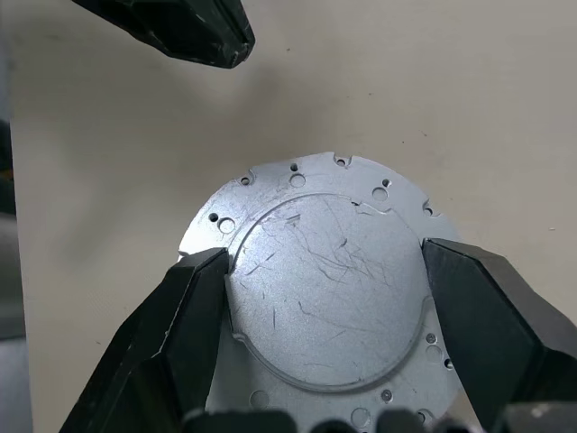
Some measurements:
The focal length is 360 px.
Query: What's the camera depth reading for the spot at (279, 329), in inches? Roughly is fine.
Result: 4 inches
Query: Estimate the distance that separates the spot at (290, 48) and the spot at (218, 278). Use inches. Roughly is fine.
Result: 5 inches
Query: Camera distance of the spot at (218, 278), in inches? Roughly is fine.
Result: 4 inches
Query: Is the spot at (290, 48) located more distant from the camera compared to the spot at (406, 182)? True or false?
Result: true
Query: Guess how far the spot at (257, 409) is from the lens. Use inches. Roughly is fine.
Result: 3 inches
